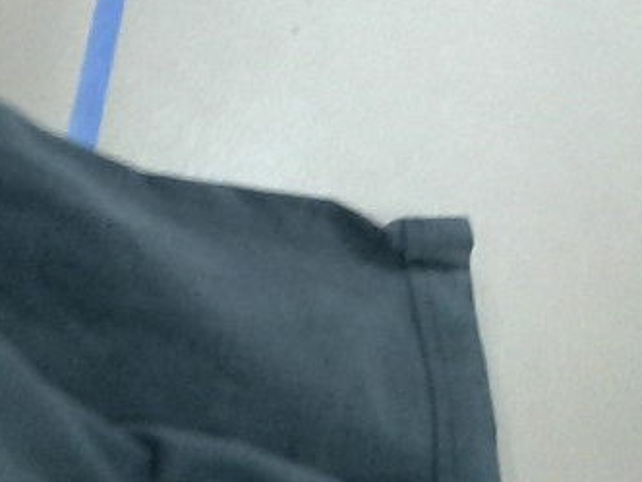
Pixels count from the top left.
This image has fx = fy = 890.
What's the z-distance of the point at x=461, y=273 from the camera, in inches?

12.9 in

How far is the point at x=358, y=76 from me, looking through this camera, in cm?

36.9 cm

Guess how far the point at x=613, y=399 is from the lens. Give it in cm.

34.4 cm

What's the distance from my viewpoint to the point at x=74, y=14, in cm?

31.6 cm

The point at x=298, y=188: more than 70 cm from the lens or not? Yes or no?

No

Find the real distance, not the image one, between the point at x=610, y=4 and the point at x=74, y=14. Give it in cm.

28.9 cm

